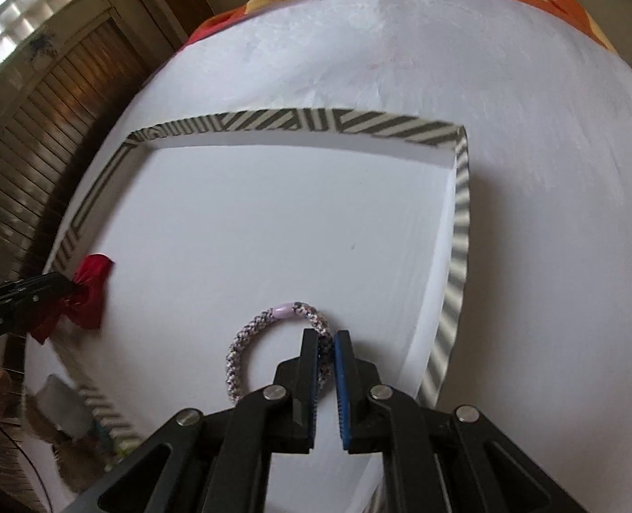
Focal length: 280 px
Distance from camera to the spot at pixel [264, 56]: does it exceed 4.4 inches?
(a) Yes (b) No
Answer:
a
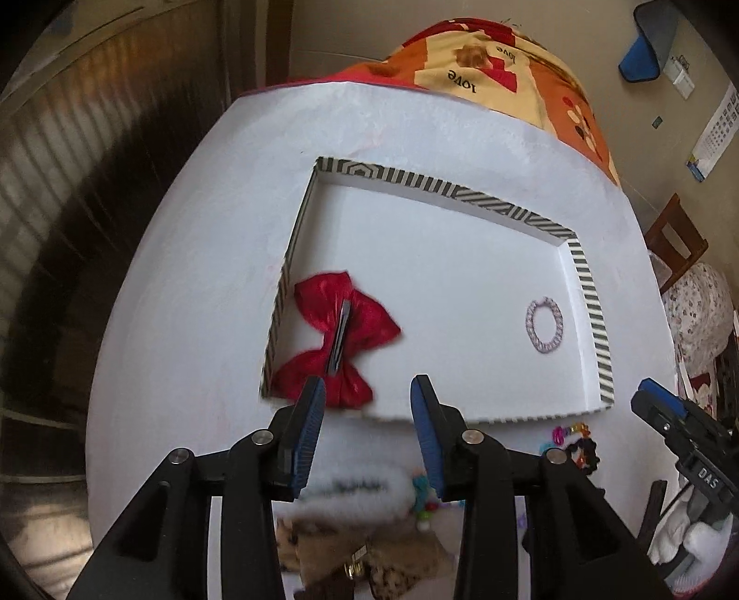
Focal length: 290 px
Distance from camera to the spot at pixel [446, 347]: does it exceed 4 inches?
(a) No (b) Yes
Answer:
b
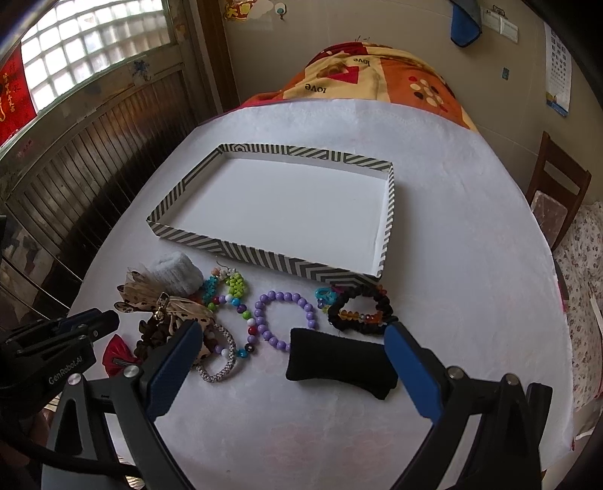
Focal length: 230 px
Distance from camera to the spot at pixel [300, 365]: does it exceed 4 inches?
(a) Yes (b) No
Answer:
a
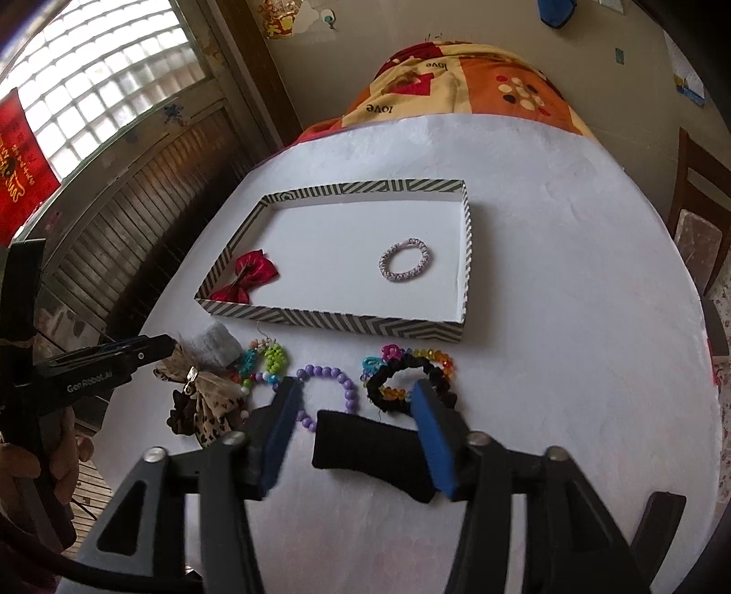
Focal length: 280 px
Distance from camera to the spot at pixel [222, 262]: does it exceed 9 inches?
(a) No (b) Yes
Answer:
b
